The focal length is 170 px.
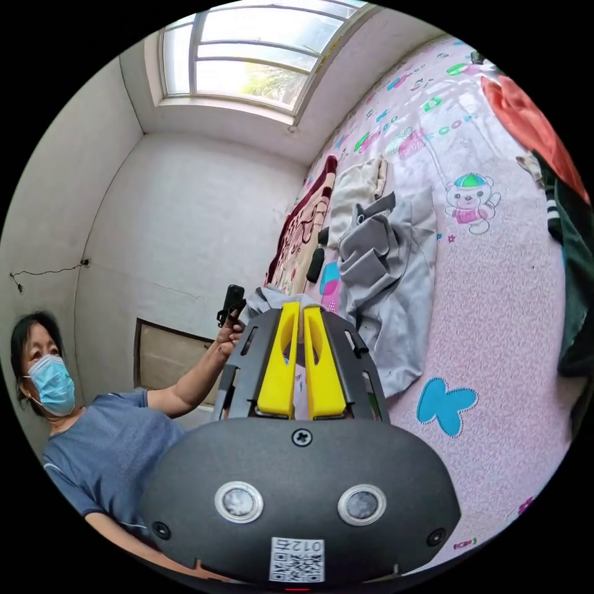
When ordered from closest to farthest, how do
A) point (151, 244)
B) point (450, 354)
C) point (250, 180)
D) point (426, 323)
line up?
point (450, 354) → point (426, 323) → point (151, 244) → point (250, 180)

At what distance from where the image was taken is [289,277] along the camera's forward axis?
1.173 m

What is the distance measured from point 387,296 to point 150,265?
233.4 centimetres

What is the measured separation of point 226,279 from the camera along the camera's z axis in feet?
6.365

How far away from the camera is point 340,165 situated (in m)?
0.959

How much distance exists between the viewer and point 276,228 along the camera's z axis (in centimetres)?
211.3

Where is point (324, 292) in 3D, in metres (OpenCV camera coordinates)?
(0.103, -0.035, 0.683)

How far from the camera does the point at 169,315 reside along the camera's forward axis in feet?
5.640

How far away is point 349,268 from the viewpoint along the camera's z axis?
393 mm

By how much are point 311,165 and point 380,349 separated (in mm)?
2691

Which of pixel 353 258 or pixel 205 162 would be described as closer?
pixel 353 258

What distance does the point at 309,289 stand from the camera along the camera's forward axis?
0.849 metres

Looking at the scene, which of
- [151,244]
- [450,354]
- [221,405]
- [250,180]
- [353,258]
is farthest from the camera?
[250,180]

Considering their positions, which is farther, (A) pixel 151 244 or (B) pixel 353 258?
(A) pixel 151 244

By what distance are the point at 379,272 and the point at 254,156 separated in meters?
2.615

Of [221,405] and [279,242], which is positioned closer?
[221,405]

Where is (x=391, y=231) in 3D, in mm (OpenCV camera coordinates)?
(191, -144, 311)

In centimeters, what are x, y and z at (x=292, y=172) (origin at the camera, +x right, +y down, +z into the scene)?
(-8.2, -186.9, 210.6)

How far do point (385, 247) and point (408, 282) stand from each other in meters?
0.090

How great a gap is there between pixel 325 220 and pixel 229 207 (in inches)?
60.68

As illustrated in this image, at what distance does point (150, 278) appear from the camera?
1590mm

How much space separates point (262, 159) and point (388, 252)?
2.565 metres

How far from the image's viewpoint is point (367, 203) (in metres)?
0.506
